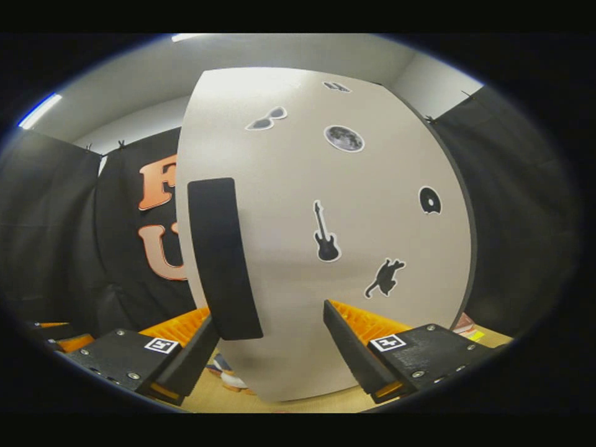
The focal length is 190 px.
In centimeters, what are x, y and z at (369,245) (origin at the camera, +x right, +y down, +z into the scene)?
(6.5, 2.1, 16.0)

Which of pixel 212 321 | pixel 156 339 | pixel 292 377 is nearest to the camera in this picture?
pixel 156 339

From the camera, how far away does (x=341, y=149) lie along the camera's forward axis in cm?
16.5

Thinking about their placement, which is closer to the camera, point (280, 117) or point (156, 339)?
point (156, 339)

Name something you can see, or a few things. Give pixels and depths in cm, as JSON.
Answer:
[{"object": "handle", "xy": [221, 257], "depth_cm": 10.5}]

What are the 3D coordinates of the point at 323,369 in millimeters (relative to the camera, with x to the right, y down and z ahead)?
(38, 179, 141)

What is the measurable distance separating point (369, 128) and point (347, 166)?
78 millimetres

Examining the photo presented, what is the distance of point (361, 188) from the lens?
16.4 centimetres

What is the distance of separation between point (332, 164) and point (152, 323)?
1.697 ft

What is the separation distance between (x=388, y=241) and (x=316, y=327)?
0.113 m

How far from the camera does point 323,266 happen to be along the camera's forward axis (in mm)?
150

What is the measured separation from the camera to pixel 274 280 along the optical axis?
0.462ft

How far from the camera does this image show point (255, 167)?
14.7 cm

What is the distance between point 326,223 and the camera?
153 mm

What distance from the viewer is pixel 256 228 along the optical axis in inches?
5.59

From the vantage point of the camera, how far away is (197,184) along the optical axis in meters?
0.104

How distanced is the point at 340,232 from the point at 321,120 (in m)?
0.133

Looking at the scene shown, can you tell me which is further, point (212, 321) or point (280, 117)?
point (280, 117)
